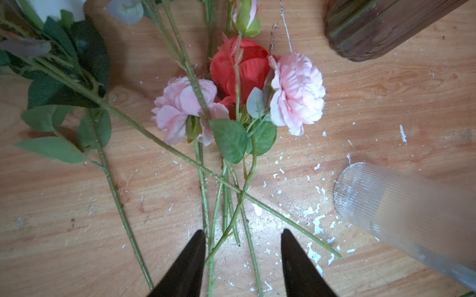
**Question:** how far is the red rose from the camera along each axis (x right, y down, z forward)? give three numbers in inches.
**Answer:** (0.4, -2.6, 6.2)

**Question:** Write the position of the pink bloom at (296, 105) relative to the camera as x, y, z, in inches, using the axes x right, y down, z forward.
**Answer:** (1.9, -1.2, 5.8)

